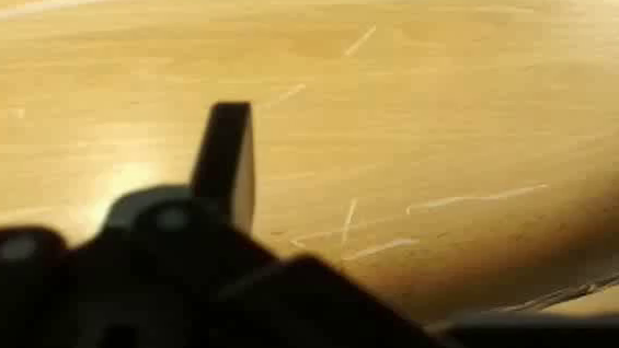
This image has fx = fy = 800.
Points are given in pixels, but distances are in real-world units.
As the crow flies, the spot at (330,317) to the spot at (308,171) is 30.9 centimetres.
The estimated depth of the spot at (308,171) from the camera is 39.9 centimetres.
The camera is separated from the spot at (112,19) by 34.4 centimetres.
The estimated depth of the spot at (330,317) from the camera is 9.1 centimetres.
